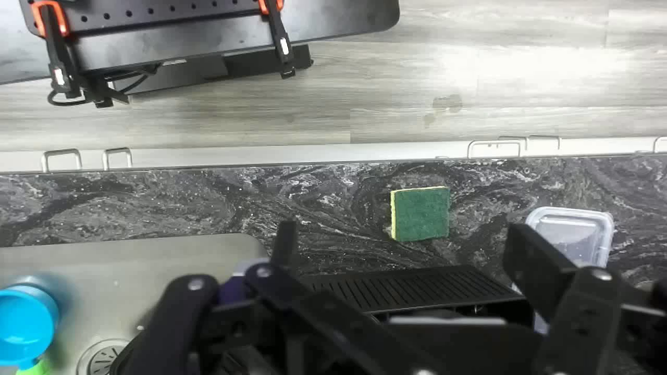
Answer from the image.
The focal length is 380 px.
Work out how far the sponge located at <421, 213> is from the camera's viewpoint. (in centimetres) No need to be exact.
54 centimetres
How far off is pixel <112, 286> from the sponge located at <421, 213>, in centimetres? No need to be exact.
50 centimetres
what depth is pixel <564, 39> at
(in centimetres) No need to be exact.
159 centimetres
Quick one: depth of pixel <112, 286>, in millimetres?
613 millimetres
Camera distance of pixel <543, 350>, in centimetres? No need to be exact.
8 centimetres
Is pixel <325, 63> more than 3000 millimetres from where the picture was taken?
No
